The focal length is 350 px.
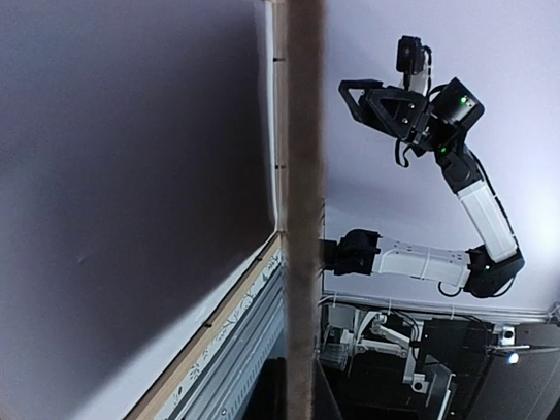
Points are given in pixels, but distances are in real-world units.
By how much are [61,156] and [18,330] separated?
0.298 feet

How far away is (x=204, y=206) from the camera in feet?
0.986

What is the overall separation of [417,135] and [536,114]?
47.3 centimetres

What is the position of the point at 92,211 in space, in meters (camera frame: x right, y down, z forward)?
(-0.106, 0.001, 0.180)

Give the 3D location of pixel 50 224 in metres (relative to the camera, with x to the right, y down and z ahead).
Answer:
(-0.117, 0.008, 0.152)

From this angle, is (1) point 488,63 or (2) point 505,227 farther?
(1) point 488,63

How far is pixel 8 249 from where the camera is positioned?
0.130m

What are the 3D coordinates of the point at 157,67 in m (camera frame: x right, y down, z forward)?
(-0.085, -0.096, 0.217)

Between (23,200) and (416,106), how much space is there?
427 mm

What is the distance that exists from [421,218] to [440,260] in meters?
0.216

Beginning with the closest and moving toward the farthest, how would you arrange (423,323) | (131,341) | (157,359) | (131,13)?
(131,13) < (131,341) < (157,359) < (423,323)

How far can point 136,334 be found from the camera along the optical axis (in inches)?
8.70

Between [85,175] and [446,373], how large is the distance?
2.925ft

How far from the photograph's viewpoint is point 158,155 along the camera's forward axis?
233 mm

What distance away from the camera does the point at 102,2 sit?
15.9 centimetres

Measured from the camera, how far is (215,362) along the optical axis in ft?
1.232

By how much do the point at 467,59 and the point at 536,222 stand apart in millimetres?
442

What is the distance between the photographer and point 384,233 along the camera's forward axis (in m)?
0.865

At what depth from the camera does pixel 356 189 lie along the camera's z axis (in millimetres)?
847

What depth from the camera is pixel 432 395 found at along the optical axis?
788 millimetres

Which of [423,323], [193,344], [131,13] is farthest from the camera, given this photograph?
[423,323]

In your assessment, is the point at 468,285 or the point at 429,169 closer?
the point at 468,285

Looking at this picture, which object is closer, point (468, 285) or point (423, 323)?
point (468, 285)
